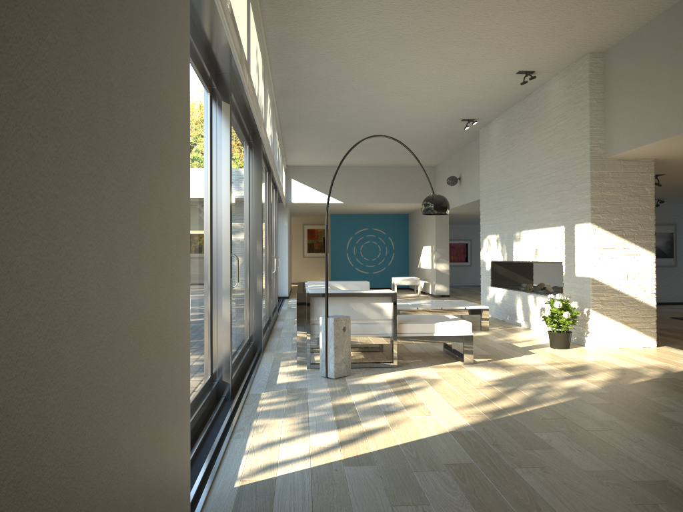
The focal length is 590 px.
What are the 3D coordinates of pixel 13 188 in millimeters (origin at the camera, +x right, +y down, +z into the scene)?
(-446, -82, 803)

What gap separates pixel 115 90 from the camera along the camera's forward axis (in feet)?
4.10

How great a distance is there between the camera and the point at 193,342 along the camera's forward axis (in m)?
3.34

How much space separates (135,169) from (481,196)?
29.0 ft

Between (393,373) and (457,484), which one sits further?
(393,373)

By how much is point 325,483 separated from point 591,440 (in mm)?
1464

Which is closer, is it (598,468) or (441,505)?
(441,505)

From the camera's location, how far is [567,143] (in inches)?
259

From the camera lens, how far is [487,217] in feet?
30.9

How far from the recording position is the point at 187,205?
79.8 inches

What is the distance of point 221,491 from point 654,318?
207 inches

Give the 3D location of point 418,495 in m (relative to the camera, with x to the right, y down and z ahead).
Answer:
(0.31, 0.98, 2.35)

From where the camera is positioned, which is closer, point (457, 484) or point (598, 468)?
point (457, 484)

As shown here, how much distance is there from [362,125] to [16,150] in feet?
28.9

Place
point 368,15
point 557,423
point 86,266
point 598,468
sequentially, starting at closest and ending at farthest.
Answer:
1. point 86,266
2. point 598,468
3. point 557,423
4. point 368,15

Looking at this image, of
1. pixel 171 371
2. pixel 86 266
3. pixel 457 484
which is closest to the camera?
pixel 86 266

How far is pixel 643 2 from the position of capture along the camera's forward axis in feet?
16.1

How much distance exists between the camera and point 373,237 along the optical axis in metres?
17.1

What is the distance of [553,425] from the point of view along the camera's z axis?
3.31 meters

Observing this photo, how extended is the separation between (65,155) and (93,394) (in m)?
0.45

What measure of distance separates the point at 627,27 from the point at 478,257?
1331cm

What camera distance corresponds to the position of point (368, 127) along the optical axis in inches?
378

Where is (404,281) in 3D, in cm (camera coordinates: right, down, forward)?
(152, 79, 1423)
